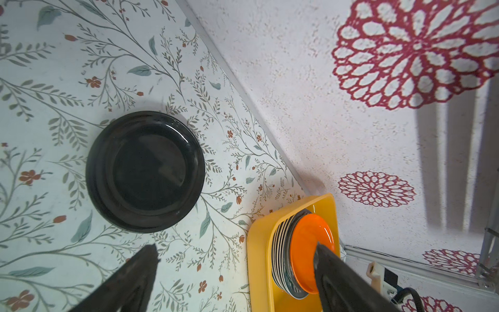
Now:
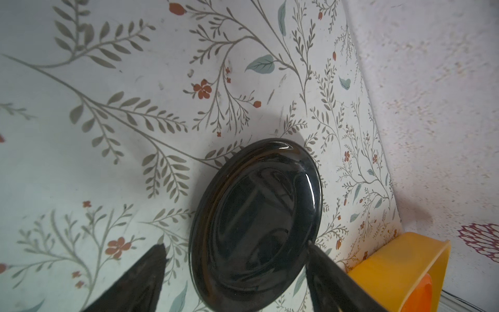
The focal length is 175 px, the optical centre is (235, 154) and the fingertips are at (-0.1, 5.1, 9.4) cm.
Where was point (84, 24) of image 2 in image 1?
[4, 43]
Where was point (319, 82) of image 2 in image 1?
[192, 84]
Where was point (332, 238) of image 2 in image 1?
[230, 194]
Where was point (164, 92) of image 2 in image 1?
[63, 81]
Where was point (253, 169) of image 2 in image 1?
[134, 129]
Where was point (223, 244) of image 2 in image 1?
[122, 183]
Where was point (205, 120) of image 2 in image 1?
[97, 100]
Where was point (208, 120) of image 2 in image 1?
[100, 100]
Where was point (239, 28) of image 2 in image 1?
[119, 49]
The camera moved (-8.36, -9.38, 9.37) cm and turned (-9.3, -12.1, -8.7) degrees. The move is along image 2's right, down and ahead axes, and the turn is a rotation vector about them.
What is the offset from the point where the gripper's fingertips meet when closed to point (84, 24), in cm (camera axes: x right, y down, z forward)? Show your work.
Same point in image 1: (4, 43)
Lens distortion: small, but non-square pixels can throw off triangulation
Estimated depth ≈ 9.1 cm
Right of the camera ≈ -7.8 cm
Down from the camera ≈ -6.4 cm
Offset = (right, down, depth) − fingertips = (-7.8, -6.4, 9.1) − (-0.1, 5.1, 9.4) = (-7.7, -11.5, -0.3) cm
Between the fingers? no
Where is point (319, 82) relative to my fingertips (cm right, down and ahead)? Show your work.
Same point in image 1: (192, 84)
Lens distortion: small
With the camera's turn undone = (192, 84) rotated by (9.3, 12.1, 8.7) degrees = (242, 47)
Shift in x = 242 − 319 = -77 px
Pixels from centre = 242 − 235 = 7 px
Depth = (focal length × move right − pixels from centre × move ahead) ÷ shift = (175 × (-8.36) − 7 × 9.37) ÷ (-77) = (-1463 − 65.59) ÷ (-77) = -1528.59 ÷ (-77) = 19.9 cm
Right of the camera ≈ 9.7 cm
Down from the camera ≈ -7.7 cm
Offset = (right, down, depth) − fingertips = (9.7, -7.7, 19.9) − (-0.1, 5.1, 9.4) = (9.8, -12.8, 10.5) cm
Between the fingers? no
